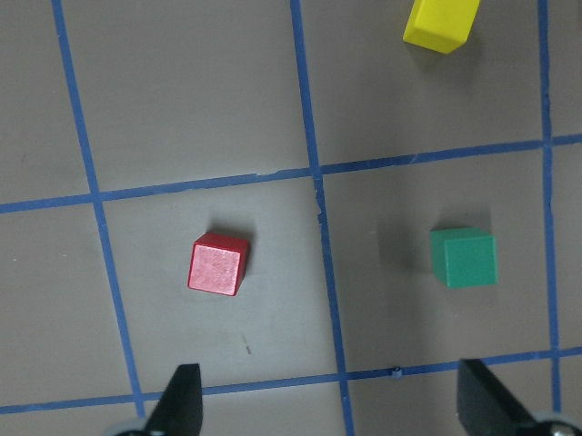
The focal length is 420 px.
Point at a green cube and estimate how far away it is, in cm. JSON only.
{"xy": [464, 252], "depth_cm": 39.8}
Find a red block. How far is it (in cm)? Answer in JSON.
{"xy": [219, 254], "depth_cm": 40.2}
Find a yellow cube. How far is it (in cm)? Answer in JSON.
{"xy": [439, 24], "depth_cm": 36.0}
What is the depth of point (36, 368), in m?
0.485
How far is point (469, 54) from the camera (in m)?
0.395
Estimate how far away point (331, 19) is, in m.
0.394
